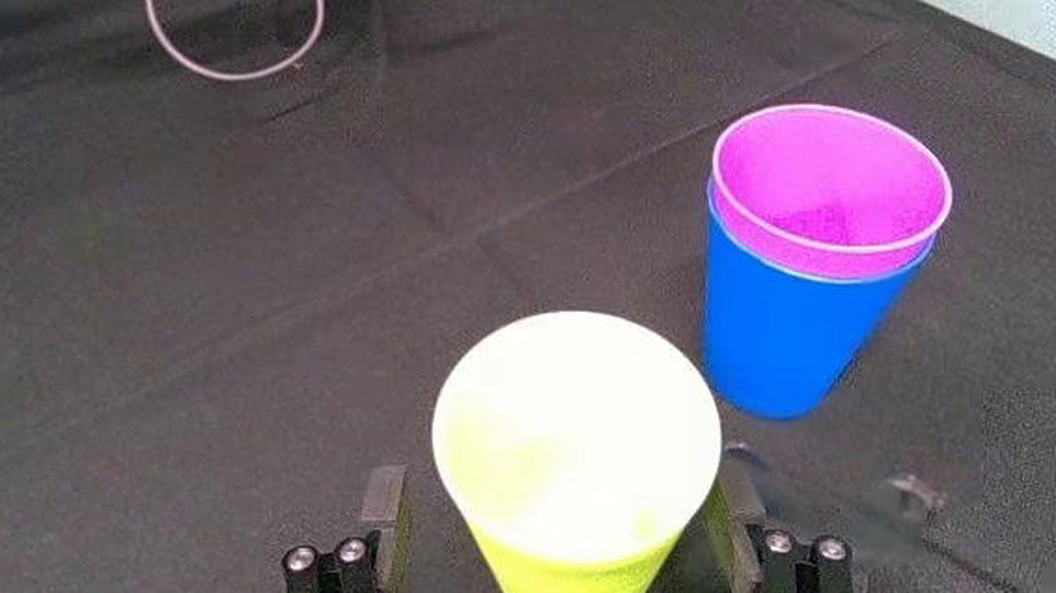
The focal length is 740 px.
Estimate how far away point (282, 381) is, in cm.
27.6
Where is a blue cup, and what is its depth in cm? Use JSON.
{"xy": [784, 330], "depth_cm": 21.4}
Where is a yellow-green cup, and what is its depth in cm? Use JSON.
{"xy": [575, 424], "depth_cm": 18.5}
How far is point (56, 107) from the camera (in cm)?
41.6
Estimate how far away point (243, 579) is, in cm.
22.4
